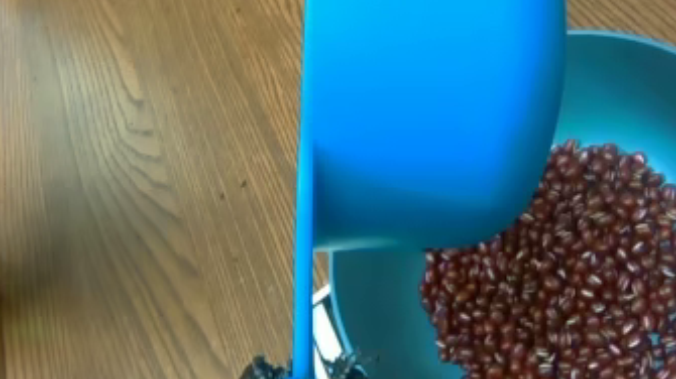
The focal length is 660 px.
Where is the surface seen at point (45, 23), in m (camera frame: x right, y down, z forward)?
(-0.315, -0.179, 0.688)

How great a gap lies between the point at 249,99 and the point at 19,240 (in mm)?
244

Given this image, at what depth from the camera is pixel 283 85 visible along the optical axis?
476mm

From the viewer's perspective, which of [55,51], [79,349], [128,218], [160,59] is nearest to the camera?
[79,349]

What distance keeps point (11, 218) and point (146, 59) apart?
0.186 m

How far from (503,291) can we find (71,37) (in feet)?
1.766

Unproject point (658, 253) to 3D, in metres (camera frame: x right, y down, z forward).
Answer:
(0.129, 0.025, 0.267)

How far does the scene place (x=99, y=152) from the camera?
1.809ft

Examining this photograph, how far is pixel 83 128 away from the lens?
22.71 inches

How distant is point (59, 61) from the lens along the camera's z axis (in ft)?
2.110

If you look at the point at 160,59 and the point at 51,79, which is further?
the point at 51,79

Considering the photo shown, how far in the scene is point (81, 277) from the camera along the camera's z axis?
19.63 inches

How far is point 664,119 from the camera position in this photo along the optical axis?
268mm

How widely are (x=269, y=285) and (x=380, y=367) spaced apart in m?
0.165

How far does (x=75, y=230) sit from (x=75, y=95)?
0.149 meters

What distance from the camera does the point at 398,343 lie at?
28.0 centimetres

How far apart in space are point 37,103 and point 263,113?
29.0cm

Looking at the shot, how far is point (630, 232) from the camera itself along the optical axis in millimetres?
274

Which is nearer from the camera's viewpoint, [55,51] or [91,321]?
[91,321]

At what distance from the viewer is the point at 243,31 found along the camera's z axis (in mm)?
523

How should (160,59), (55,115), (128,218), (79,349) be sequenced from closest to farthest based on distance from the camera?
(79,349) → (128,218) → (160,59) → (55,115)

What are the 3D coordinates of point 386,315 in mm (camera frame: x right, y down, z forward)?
(21, 54, 285)

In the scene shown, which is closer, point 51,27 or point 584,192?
point 584,192
